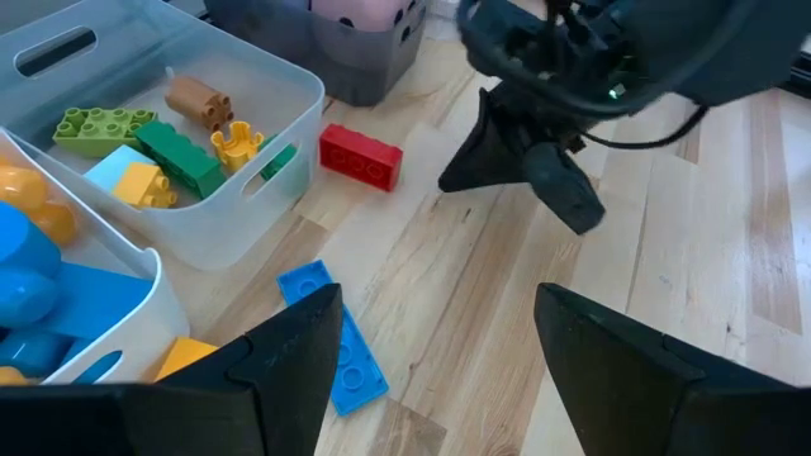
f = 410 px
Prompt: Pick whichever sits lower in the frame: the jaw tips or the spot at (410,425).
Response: the spot at (410,425)

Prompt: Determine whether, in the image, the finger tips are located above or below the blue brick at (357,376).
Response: above

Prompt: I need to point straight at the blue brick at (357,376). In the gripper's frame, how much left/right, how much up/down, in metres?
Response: left 0.041, down 0.111

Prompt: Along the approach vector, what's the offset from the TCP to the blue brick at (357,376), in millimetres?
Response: 106

